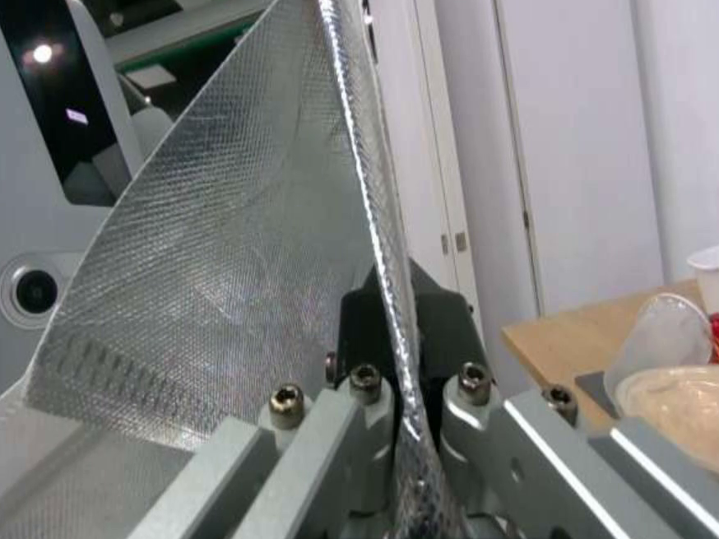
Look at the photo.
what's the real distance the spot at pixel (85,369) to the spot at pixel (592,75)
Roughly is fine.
Straight line: 142 cm.

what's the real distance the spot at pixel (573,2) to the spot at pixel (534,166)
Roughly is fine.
Straight line: 38 cm.

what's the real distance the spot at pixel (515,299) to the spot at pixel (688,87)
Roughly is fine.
Straight line: 64 cm.

